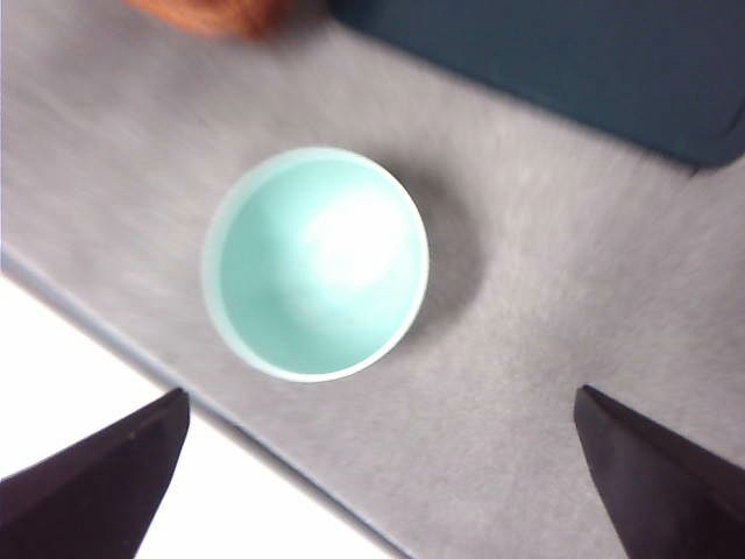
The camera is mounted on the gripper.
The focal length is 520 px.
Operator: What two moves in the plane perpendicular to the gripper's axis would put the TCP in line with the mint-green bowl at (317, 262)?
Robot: left 4 centimeters, down 4 centimeters
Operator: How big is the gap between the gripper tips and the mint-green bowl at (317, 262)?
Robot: 21 centimeters
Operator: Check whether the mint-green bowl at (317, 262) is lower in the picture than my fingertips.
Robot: no
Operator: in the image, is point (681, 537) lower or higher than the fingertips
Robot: lower
